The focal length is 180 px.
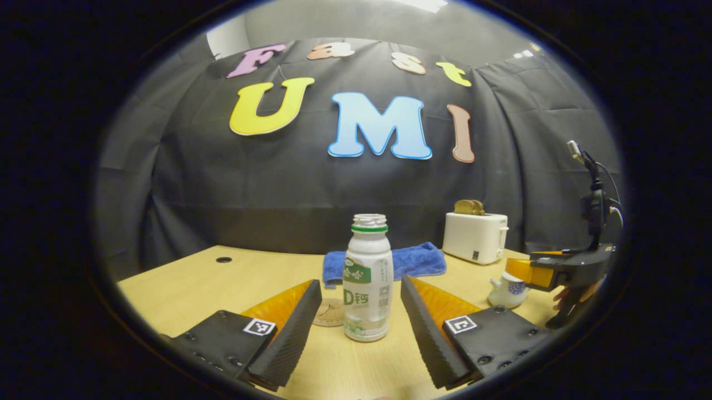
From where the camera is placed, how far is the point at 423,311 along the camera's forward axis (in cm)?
8.3

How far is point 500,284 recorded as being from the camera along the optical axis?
0.687ft

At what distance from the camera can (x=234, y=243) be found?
0.565 meters

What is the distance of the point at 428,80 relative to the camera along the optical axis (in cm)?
62.1

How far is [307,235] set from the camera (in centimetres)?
59.2

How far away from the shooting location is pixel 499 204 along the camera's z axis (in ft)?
2.265

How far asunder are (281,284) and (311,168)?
0.409 meters

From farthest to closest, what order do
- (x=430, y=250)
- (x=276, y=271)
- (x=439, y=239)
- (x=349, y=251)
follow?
(x=439, y=239)
(x=430, y=250)
(x=276, y=271)
(x=349, y=251)

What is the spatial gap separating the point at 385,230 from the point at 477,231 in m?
0.442

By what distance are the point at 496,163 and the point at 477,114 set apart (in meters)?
0.310

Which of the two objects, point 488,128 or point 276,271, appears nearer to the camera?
point 276,271

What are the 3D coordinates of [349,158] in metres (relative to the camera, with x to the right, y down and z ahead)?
(-0.037, -0.168, 0.579)

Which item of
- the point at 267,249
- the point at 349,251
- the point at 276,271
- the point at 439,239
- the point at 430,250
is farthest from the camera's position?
the point at 439,239

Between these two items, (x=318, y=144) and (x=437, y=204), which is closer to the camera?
(x=318, y=144)

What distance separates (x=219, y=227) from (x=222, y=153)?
0.326 metres

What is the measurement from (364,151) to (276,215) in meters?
0.388

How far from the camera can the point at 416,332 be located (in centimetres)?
7.7

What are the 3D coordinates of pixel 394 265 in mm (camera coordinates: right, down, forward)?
(90, 186, 441)

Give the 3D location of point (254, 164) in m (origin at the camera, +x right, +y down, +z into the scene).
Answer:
(-0.369, -0.156, 0.537)

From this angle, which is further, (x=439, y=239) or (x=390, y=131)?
(x=439, y=239)

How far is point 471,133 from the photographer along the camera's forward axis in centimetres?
67.5

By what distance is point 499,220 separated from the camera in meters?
0.424

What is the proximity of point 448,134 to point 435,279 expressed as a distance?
0.631 metres
